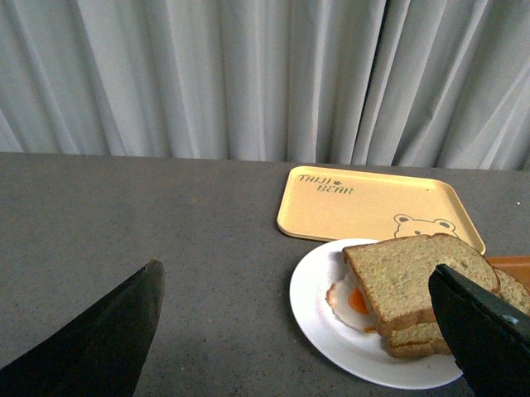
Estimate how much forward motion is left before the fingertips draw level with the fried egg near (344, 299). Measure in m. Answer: Approx. 0.205 m.
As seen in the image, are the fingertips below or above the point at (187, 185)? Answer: In the image, the fingertips are below the point at (187, 185).
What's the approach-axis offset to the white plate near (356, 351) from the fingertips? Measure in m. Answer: The white plate near (356, 351): 0.140 m.
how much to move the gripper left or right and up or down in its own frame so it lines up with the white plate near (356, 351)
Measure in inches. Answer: It's 3.4 in right and 9.1 in down in the gripper's frame.
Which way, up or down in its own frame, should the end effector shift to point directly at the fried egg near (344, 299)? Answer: To aim directly at the fried egg near (344, 299), the end effector must shift, in its own frame, down.
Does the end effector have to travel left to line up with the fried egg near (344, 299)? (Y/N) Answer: N
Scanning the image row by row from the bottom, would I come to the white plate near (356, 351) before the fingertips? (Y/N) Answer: Y.
